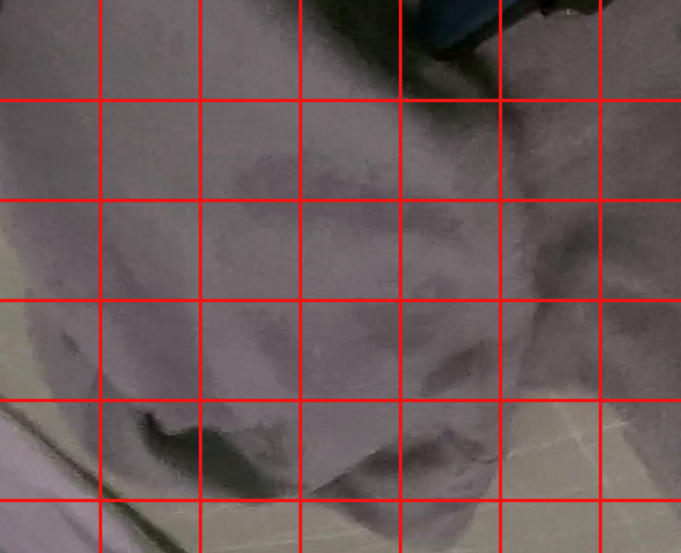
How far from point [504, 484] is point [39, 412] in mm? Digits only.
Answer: 227
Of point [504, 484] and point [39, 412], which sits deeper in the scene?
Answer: point [39, 412]
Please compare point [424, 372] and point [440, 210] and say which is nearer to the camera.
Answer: point [440, 210]
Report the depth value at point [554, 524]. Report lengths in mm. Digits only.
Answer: 293
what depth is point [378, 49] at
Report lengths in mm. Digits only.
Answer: 123
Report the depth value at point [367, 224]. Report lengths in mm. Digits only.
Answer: 142
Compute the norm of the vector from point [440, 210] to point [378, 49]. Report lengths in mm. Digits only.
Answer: 36
